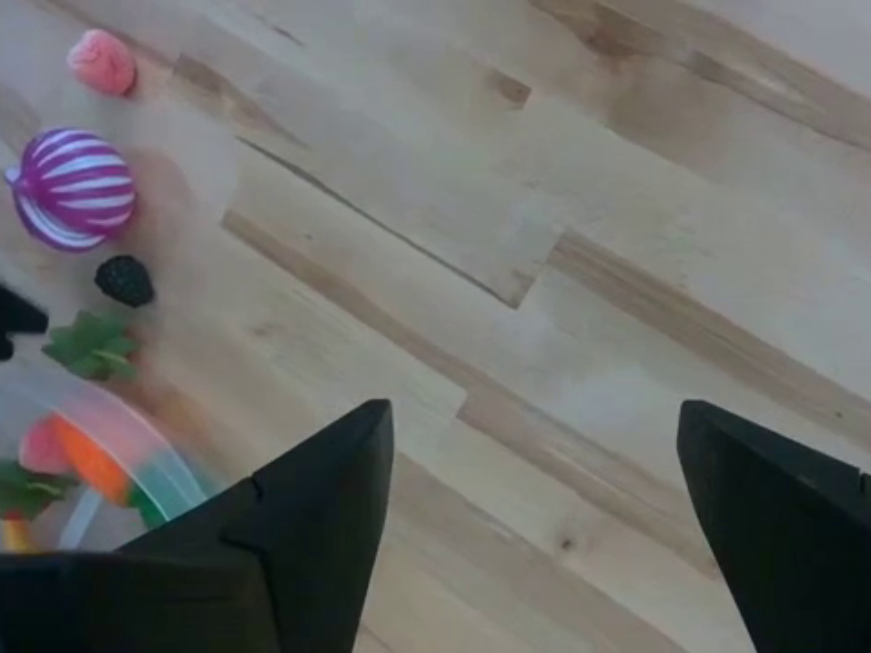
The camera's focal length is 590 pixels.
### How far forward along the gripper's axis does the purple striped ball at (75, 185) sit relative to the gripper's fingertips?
18.0 cm

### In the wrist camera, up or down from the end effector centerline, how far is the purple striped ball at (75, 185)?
up: 2.1 cm

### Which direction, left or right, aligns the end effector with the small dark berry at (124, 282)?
left

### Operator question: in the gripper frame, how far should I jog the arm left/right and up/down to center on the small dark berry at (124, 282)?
left: 20.0 cm and down: 2.8 cm

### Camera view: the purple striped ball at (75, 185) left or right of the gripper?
left

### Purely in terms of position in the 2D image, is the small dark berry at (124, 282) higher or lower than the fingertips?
higher

